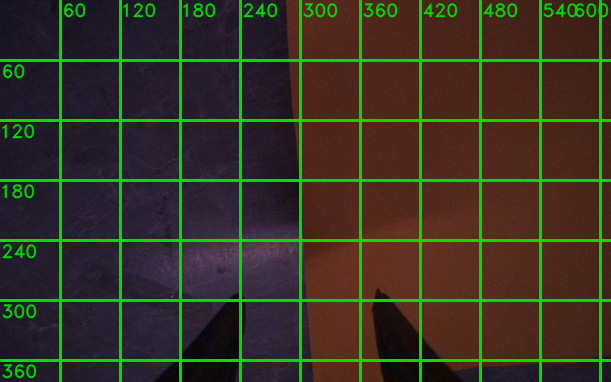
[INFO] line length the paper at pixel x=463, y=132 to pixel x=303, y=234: 106 mm
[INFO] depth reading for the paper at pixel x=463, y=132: 119 mm
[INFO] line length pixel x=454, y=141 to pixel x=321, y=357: 162 mm
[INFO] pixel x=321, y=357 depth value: 155 mm
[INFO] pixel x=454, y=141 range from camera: 120 mm
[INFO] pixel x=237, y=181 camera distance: 121 mm
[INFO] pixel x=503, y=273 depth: 144 mm
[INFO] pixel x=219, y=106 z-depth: 111 mm
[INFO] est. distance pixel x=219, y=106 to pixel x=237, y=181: 38 mm
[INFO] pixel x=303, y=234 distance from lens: 131 mm
